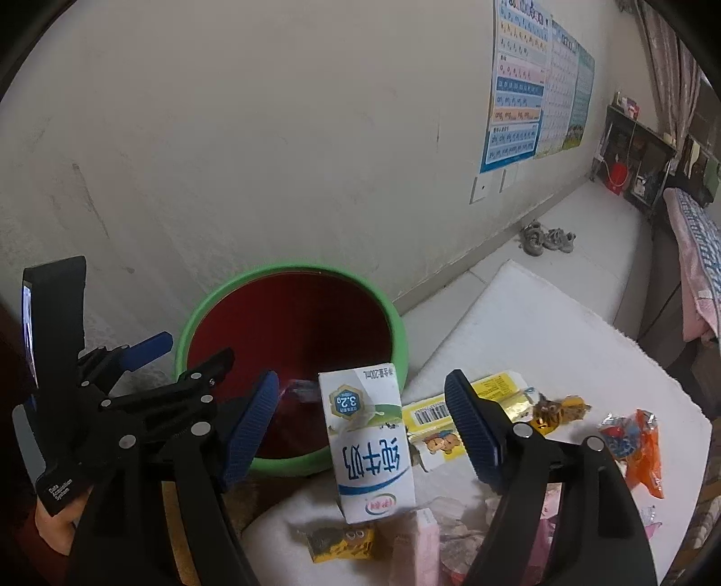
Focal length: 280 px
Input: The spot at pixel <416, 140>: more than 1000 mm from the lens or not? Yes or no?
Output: No
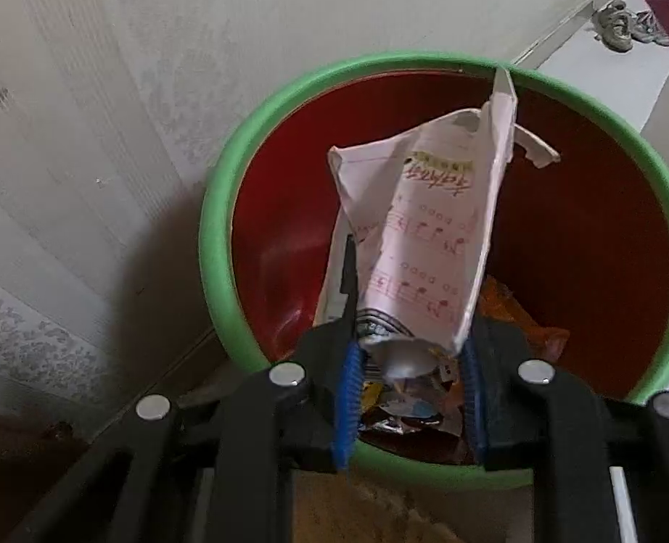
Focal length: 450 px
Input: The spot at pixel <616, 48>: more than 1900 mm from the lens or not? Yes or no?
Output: No
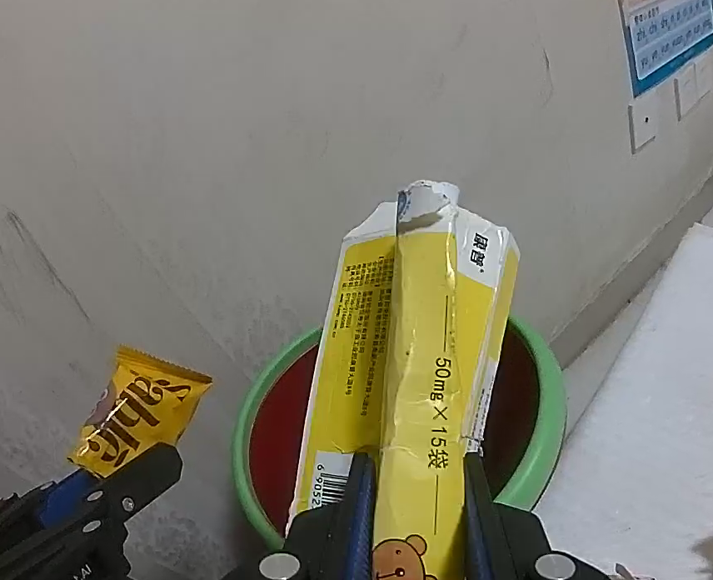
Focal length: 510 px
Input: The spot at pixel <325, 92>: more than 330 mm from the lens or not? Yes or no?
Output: Yes
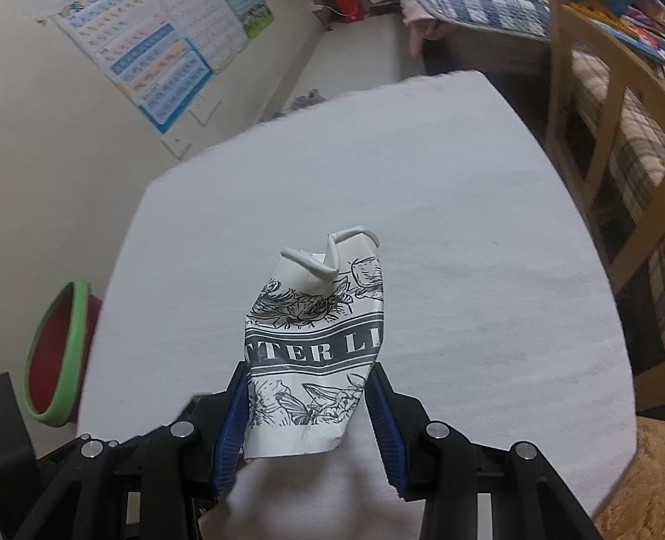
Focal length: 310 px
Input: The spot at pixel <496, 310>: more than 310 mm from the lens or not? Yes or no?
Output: No
